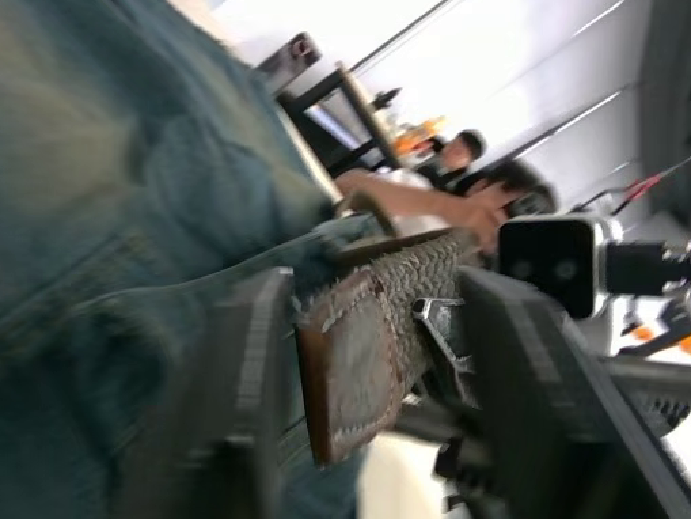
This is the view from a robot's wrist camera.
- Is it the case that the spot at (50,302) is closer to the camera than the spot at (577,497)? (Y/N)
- N
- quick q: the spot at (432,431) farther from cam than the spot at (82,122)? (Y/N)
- N
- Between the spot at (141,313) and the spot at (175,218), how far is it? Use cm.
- 8.2cm
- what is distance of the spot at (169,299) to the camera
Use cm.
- 20.2cm
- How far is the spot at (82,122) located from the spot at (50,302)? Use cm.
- 10.9cm
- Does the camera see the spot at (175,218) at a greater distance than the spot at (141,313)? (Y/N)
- Y
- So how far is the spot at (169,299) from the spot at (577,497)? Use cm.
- 16.7cm
